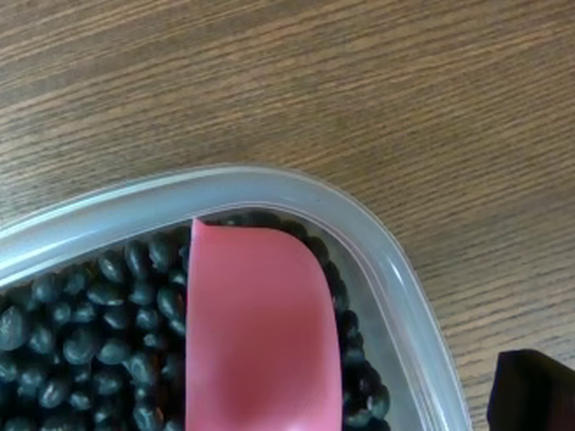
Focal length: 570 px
**to point at the pink scoop how must the gripper move in left right and up down**
0.007 m right; 0.030 m down

**After going 0.05 m forward, am I still short of the pink scoop? Answer yes or no.**
no

